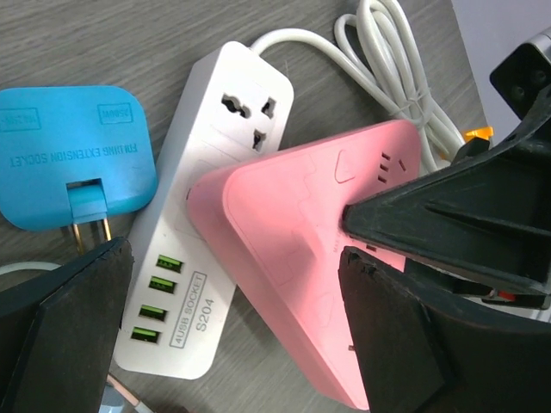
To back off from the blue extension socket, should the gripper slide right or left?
Right.

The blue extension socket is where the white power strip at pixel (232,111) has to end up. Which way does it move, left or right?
Left.

